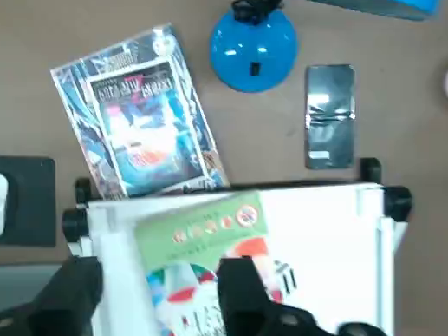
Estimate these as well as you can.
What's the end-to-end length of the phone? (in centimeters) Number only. 16.6
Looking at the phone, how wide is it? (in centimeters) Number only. 7.9
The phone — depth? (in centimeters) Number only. 54.1
